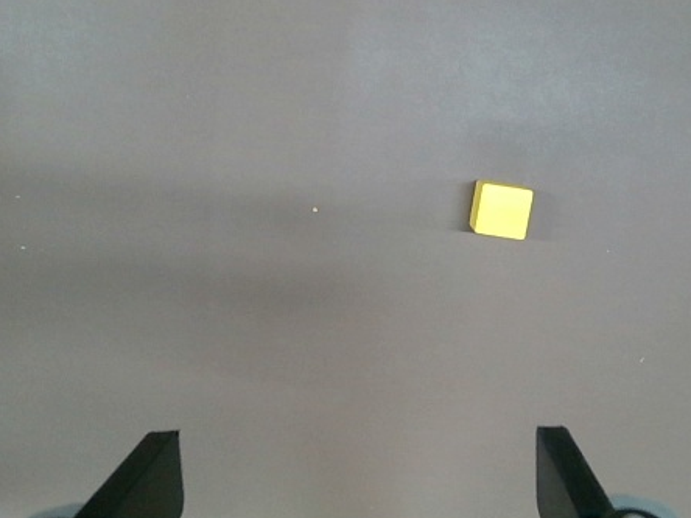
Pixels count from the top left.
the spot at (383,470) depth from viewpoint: 27 inches
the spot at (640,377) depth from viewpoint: 25 inches
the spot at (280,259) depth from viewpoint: 26 inches
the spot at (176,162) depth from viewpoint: 25 inches
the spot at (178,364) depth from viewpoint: 27 inches
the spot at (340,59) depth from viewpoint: 24 inches
